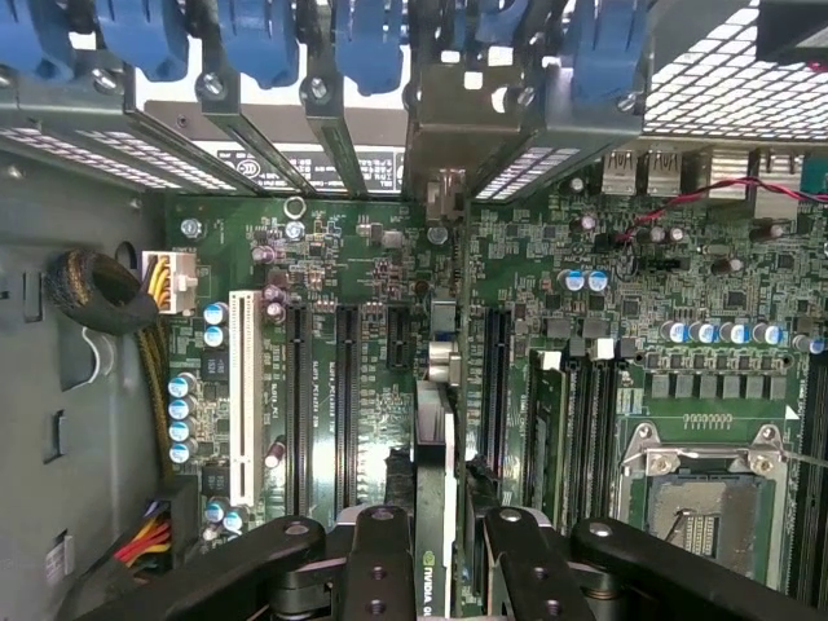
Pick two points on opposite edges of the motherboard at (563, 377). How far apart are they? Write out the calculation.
Actual size ≈ 27.3 cm
Opposite edges: (170, 347), (808, 396)
Size in pixels = √((808 − 170)² + (396 − 347)²) = 640 px
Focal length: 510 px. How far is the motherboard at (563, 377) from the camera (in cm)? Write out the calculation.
Depth = focal length × actual size / size in pixels = 510 × 27.3 / 640 = 21.8 cm
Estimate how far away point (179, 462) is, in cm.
20.7
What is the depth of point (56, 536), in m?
0.154
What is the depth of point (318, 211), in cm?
20.7
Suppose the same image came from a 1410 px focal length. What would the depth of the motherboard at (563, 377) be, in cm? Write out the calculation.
Depth = focal length × actual size / size in pixels = 1410 × 27.3 / 640 = 60.1 cm
